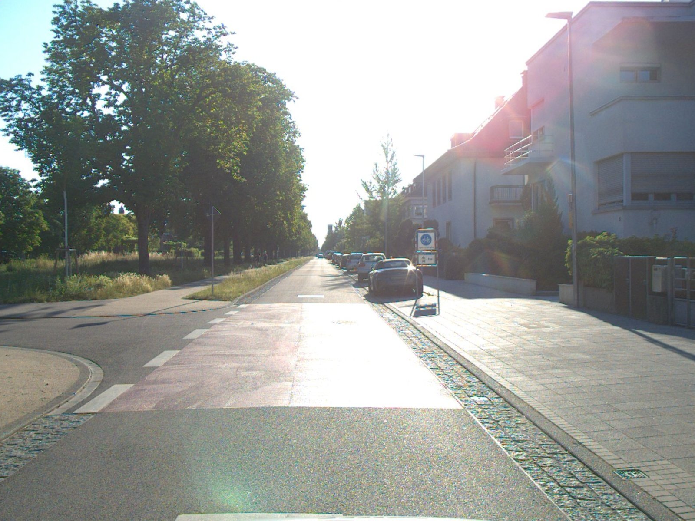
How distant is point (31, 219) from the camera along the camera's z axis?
250 ft

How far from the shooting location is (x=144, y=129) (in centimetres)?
3172

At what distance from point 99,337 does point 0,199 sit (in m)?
59.8

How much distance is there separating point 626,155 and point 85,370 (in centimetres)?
1834

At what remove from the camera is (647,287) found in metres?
14.2

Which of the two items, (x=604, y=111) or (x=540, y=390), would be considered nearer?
(x=540, y=390)

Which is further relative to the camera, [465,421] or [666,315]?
[666,315]

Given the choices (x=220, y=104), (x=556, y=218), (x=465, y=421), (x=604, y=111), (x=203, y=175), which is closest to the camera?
(x=465, y=421)

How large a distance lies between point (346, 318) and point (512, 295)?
24.5 ft

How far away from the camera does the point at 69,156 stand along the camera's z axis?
76.3ft

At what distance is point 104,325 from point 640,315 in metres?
11.5

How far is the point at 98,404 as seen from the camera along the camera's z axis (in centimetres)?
755

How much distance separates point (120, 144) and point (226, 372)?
24.1 metres

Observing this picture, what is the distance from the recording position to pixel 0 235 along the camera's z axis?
220 feet

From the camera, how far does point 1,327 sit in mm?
15223

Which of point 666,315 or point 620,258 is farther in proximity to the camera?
point 620,258

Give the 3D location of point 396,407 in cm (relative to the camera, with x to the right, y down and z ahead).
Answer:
(50, 145, 725)

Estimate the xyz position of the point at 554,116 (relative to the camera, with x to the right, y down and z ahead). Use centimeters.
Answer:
(841, -558, 2863)

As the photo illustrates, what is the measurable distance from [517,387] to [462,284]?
22088 millimetres

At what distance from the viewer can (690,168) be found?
881 inches

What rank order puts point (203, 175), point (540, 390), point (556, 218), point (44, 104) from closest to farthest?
1. point (540, 390)
2. point (556, 218)
3. point (44, 104)
4. point (203, 175)

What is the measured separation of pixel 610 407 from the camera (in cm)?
697

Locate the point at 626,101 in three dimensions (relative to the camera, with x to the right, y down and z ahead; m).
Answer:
(8.78, -4.76, 22.17)
